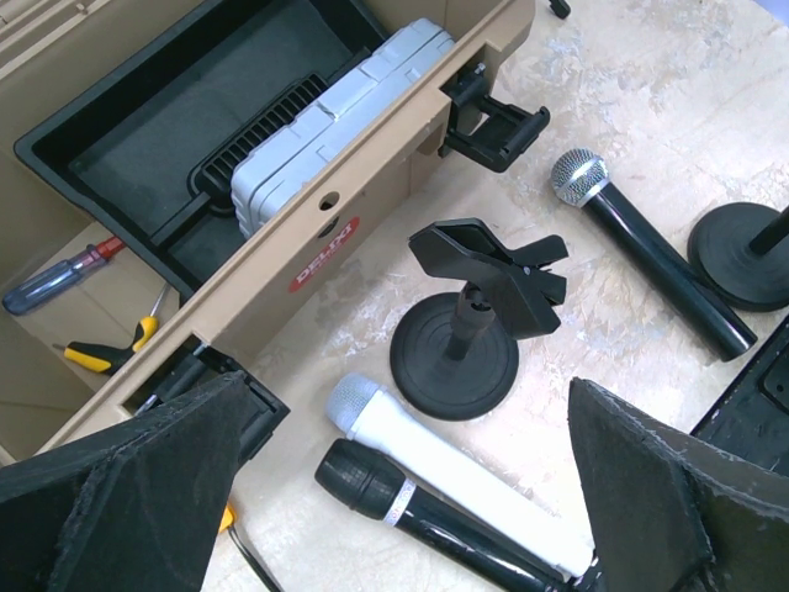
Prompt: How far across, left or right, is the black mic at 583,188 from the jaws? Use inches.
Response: Estimate: 5.5in to the right.

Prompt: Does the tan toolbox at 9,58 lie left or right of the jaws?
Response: Left, I think.

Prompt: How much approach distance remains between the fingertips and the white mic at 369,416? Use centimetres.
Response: Approximately 12.0cm.

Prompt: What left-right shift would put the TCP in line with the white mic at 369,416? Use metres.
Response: Something like 0.043m to the left.

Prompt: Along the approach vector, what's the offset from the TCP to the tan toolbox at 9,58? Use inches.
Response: Approx. 10.0in.

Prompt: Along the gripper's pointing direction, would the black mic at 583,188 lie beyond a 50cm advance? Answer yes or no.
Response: no

